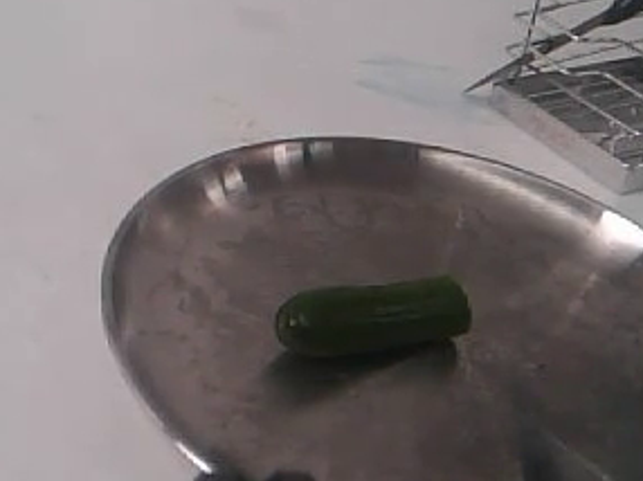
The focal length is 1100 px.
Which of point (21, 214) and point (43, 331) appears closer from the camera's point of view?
point (43, 331)

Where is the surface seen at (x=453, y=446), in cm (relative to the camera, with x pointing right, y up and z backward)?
(4.4, -7.0, -37.9)

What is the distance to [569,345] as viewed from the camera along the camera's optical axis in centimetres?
44.1

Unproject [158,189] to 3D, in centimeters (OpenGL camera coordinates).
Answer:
(-6.7, 2.1, -45.2)

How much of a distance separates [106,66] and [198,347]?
0.752 feet

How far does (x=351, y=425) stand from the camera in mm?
377

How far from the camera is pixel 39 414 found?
0.353 metres

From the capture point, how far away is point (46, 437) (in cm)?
34.5

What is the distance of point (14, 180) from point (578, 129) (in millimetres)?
300

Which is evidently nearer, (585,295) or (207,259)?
(207,259)

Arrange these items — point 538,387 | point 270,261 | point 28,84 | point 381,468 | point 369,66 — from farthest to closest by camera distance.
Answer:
point 369,66 → point 28,84 → point 270,261 → point 538,387 → point 381,468

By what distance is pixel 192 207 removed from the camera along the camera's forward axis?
1.502 ft

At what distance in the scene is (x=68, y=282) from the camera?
0.413 m

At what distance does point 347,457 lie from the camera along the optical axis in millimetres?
365

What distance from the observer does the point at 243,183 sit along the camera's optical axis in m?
0.482

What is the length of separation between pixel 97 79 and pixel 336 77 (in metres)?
0.134

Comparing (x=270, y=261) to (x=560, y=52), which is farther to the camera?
(x=560, y=52)

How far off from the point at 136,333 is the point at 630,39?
46.7cm

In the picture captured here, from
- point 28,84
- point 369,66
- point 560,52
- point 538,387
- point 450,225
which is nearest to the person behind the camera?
point 538,387

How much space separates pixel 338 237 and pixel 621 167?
178 millimetres

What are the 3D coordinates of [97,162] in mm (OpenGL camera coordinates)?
(-100, 35, -489)

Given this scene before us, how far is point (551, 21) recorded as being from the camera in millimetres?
706

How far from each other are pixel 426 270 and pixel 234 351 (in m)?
0.105
